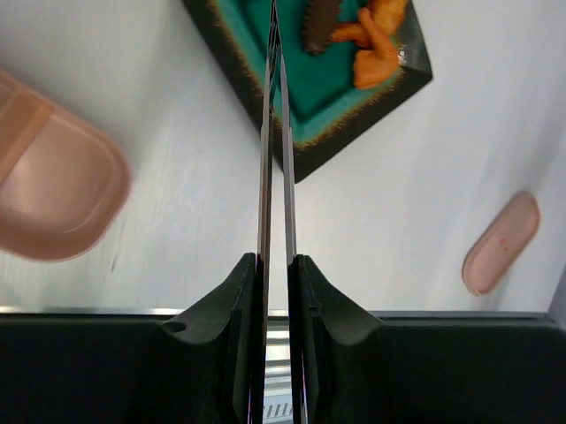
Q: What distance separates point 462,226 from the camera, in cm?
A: 50.7 centimetres
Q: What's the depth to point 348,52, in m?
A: 0.341 metres
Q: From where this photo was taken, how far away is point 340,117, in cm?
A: 34.7 centimetres
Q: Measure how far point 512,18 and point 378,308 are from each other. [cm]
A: 42.0 centimetres
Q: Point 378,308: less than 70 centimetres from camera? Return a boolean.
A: true
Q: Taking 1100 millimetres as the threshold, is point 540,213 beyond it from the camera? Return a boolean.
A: false
